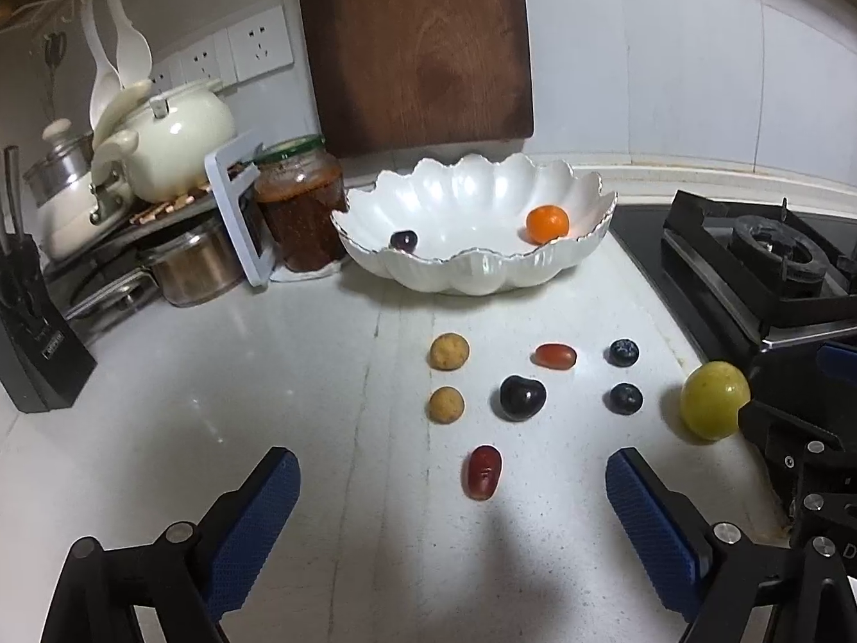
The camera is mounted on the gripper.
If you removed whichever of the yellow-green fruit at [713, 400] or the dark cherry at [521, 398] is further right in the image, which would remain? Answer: the dark cherry
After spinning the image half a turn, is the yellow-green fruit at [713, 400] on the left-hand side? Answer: yes
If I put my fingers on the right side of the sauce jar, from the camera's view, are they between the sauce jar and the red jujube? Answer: yes
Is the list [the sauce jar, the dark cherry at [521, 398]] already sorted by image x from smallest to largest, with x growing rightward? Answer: yes
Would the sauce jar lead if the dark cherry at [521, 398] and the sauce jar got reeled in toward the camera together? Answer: no
